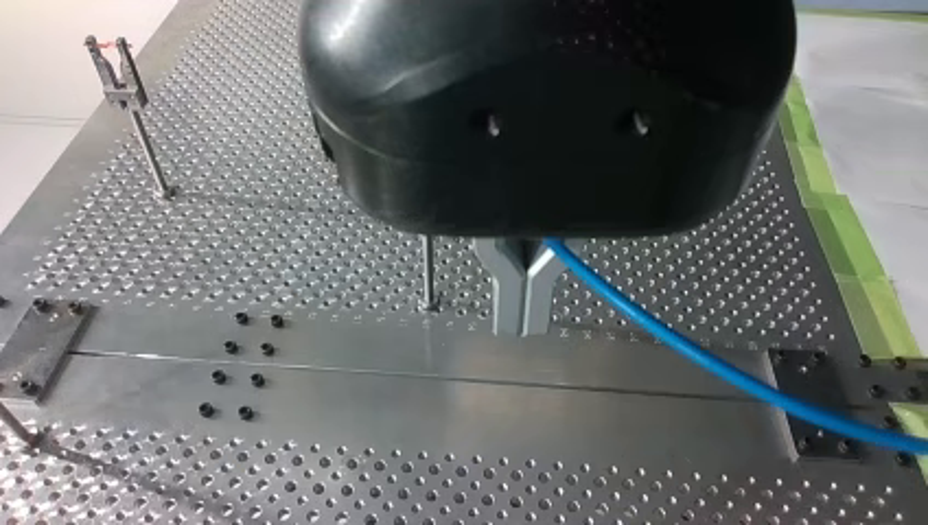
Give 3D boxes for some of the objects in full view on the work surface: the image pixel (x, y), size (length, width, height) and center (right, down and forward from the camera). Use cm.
metal post: [430, 302], [1.6, 1.3, 7.0], [-3.0, 1.2, 56.7] cm

